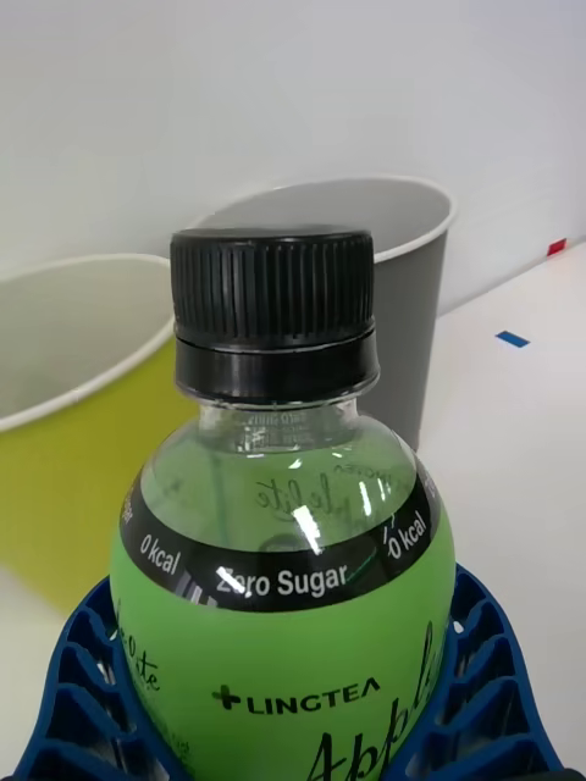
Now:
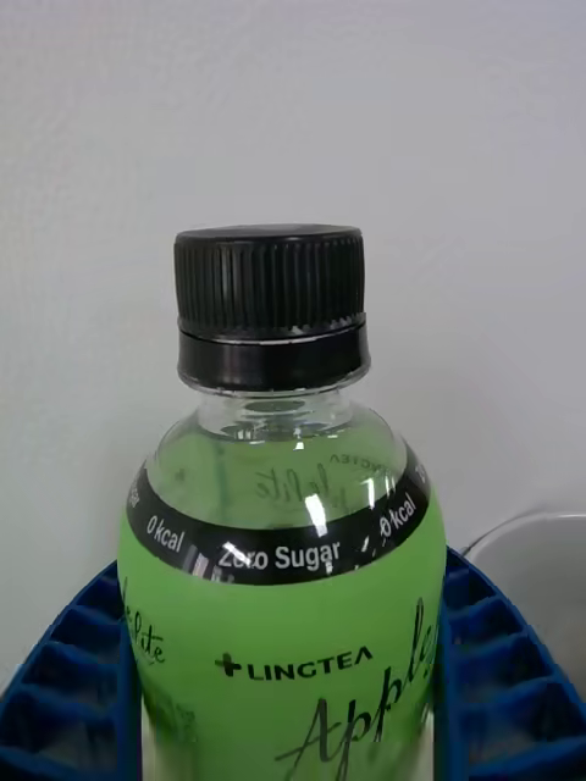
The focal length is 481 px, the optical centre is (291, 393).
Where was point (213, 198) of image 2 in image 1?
out of view
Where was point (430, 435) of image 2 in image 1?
[140, 69]
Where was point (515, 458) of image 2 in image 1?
[238, 115]
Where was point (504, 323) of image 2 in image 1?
out of view
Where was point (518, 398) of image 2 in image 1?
[218, 50]
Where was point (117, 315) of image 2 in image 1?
out of view
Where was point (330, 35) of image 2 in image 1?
out of view
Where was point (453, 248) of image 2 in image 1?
out of view
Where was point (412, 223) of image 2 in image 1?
out of view
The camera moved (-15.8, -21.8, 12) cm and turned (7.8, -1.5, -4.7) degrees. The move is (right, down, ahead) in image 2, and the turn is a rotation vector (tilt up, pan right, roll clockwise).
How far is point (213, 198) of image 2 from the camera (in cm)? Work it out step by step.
Match in image 1: out of view, so can't triangulate
Estimated depth ≈ 18.5 cm
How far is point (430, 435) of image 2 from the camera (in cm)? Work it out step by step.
Match in image 1: (140, 69)
Lens distortion: small
With the camera's turn undone = (140, 69) rotated by (-7.8, 1.5, 4.7) degrees = (187, 149)
Parallax in y = 149 - 435 = -286 px
Pixels from centre = 149 - 393 = -244 px
Depth = (focal length × move down - pixels from centre × move ahead) / parallax = (481 × (-21.8) - (-244) × 12) / (-286) = (-10485.8 - (-2928)) / (-286) = -7557.8 / (-286) = 26.4 cm
